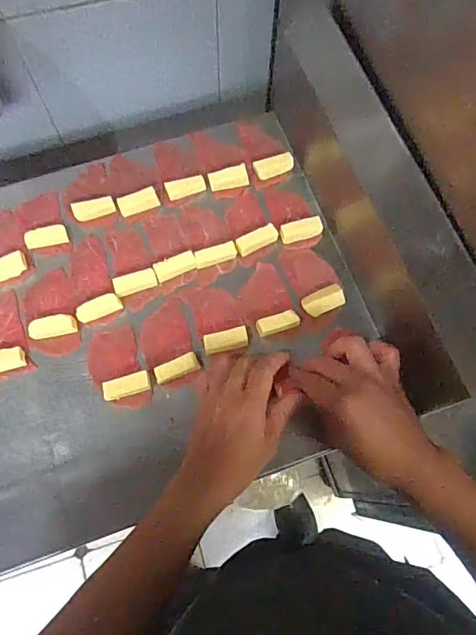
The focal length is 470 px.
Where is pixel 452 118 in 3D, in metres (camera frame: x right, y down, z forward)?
(0.179, -0.166, 0.391)

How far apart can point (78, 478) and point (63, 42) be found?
656mm

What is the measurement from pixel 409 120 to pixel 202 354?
1.018 feet

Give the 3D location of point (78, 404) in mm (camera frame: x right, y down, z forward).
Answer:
(-169, 92, 494)

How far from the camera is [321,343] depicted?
20.50 inches

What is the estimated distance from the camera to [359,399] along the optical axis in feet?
1.349

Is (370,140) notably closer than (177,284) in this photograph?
Yes

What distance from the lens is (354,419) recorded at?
16.04 inches

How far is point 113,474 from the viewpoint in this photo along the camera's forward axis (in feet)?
1.542

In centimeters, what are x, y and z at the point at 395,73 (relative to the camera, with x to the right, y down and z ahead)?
(14.5, -22.5, 43.1)

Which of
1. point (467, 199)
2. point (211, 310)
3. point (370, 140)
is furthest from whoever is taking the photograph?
point (211, 310)

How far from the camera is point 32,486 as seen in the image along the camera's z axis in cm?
45.9

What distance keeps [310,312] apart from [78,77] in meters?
0.592

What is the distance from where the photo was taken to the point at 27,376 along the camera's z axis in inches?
19.93

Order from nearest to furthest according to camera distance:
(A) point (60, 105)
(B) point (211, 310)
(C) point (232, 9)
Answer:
(B) point (211, 310) → (C) point (232, 9) → (A) point (60, 105)

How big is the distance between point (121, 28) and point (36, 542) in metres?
0.734

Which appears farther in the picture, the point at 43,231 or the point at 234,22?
the point at 234,22

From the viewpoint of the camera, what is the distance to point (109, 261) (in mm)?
554

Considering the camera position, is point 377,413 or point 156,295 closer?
point 377,413

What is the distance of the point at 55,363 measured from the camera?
0.512 metres

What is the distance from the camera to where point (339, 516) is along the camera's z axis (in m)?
1.154

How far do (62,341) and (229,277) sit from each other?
202 millimetres

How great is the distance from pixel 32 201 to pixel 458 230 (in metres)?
0.487
